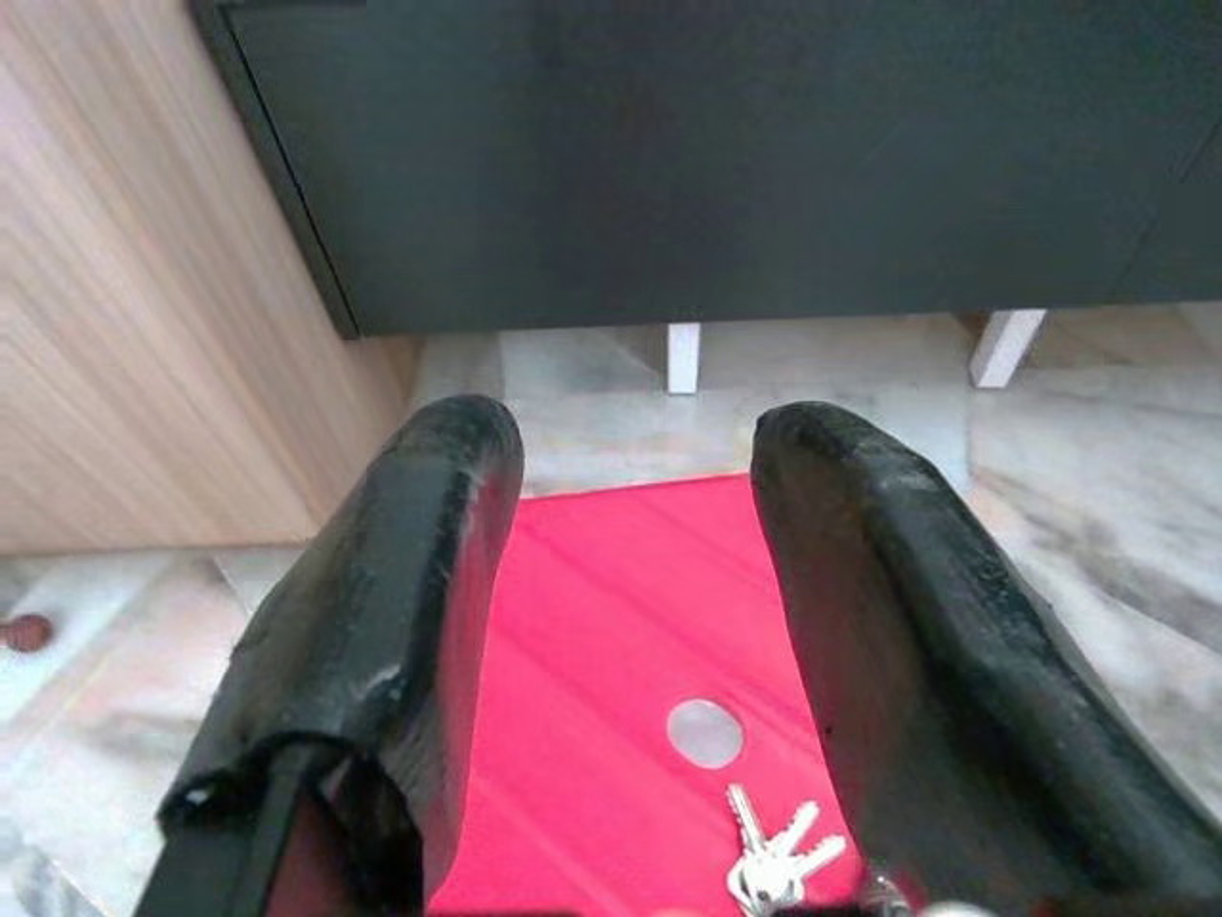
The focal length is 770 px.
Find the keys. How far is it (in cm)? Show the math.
Position in the image: (776, 860)
Opposite edges: (741, 851), (842, 851)
Size in the image = 842 − 741 = 101 px
Real size ≈ 3.9 cm
Depth = focal length × real size ÷ size in the image = 770 × 3.9 ÷ 101 = 29.7 cm
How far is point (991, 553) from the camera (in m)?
0.06
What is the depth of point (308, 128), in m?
0.61
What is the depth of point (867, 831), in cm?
7.0
